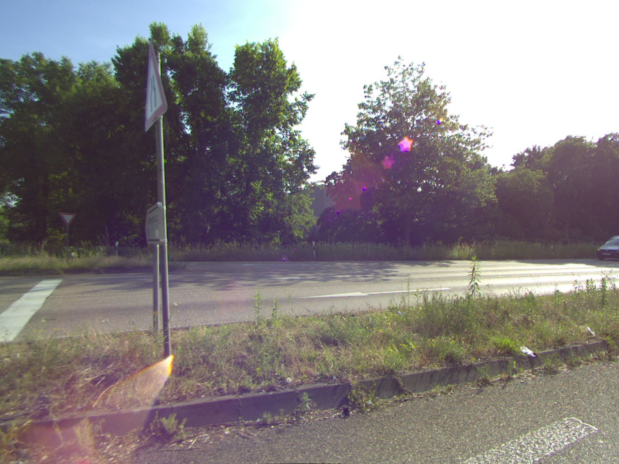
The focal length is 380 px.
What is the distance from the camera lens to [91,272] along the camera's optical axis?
1198 cm

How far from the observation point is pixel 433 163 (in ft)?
97.3

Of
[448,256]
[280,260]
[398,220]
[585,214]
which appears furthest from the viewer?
[585,214]

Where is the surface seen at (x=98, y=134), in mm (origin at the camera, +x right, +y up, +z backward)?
(-13828, 6122, -24999)

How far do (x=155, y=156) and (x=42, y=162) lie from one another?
999cm

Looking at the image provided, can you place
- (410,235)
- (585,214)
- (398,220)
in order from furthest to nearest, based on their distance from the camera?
(585,214) → (398,220) → (410,235)

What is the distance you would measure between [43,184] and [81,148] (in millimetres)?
9535

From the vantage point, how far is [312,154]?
26024 mm

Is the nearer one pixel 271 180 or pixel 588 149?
pixel 271 180

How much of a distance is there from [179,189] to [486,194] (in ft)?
81.6

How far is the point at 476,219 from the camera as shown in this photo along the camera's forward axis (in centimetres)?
3345

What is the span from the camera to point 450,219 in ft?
91.5

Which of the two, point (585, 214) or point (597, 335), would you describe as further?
point (585, 214)

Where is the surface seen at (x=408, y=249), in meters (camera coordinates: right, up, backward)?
(6.10, -1.04, -23.55)

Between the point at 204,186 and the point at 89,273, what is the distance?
13501 mm

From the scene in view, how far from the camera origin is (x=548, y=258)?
24.2m

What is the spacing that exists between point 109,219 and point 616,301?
94.6 ft

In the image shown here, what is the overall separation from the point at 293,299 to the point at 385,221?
27887 millimetres

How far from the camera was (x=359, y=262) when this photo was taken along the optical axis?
18087 mm

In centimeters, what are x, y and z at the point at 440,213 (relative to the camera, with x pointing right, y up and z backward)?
(1173, 162, -3413)

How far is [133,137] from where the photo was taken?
2379cm

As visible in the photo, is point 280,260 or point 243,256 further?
point 243,256

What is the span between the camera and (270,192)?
26461 mm
